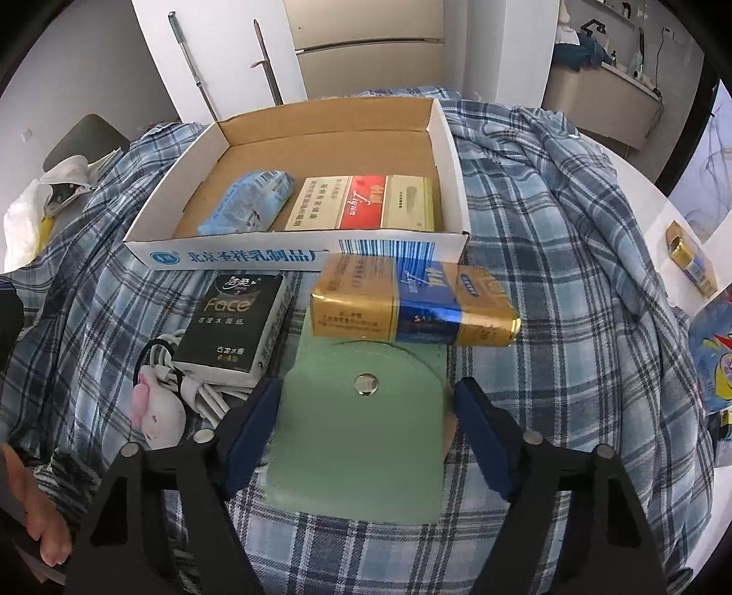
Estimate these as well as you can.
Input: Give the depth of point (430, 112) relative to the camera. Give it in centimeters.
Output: Its depth is about 22.1 centimeters.
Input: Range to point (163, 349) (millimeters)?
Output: Looks like 153 millimeters.
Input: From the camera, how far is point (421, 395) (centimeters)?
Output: Maybe 10.9 centimeters.
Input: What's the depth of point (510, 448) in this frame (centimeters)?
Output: 6.5 centimeters.
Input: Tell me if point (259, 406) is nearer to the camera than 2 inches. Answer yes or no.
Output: no
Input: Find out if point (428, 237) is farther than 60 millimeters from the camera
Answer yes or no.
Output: yes
